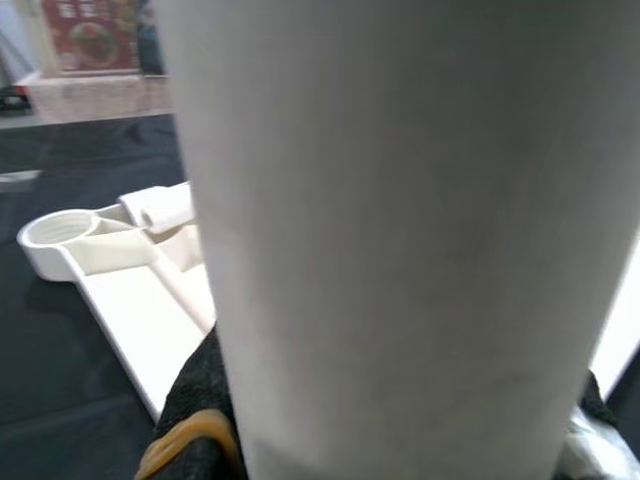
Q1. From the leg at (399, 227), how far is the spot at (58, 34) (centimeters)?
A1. 110.5

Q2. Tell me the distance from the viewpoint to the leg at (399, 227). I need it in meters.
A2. 0.045

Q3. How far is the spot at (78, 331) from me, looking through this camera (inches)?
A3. 10.6

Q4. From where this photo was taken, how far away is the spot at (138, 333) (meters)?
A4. 0.251

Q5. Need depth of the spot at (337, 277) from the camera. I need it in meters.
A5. 0.048

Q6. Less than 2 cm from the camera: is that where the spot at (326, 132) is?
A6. No.

